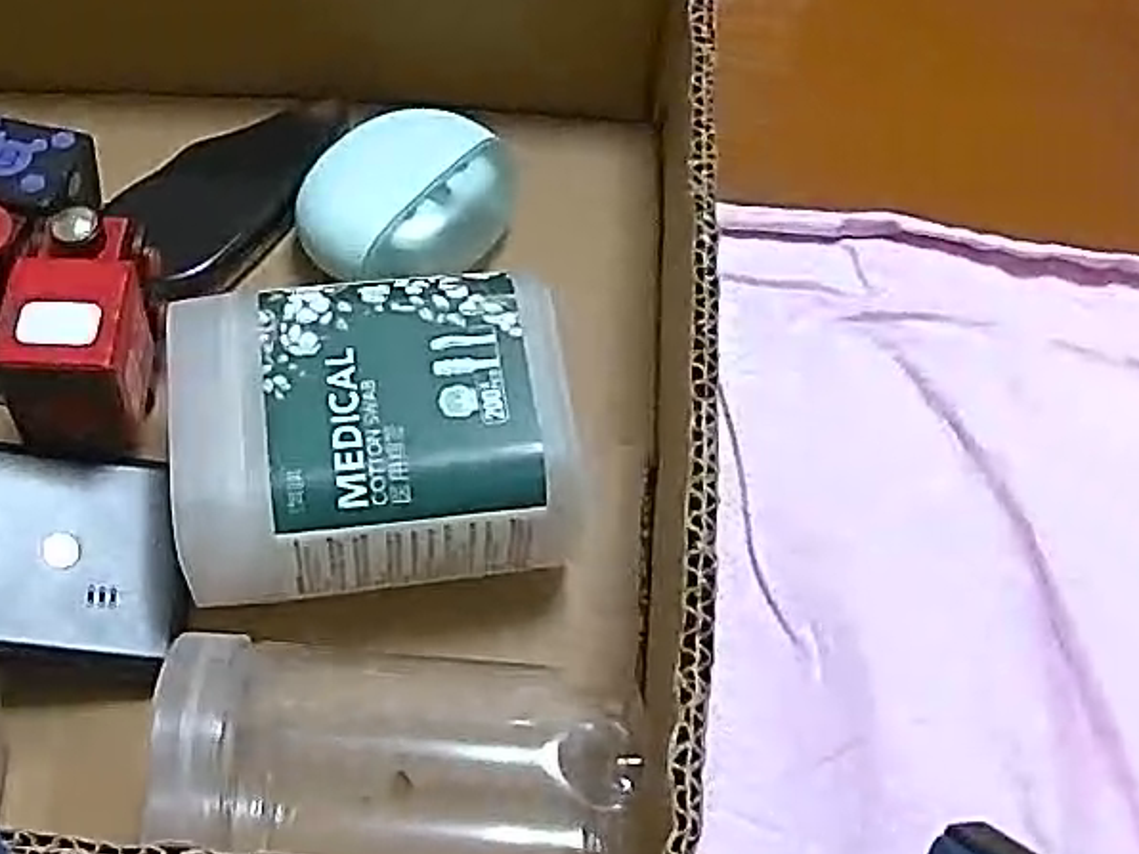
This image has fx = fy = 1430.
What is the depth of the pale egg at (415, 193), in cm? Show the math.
Real span ≈ 5.6 cm
Endpoints: (297, 193), (515, 193)
Span in the image = 515 − 297 = 218 px
Distance from the camera = focal length × real span / span in the image = 1430 × 5.6 / 218 = 36.7 cm
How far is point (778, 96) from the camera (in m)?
0.428
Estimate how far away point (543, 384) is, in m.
0.291
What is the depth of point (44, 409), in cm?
30.0
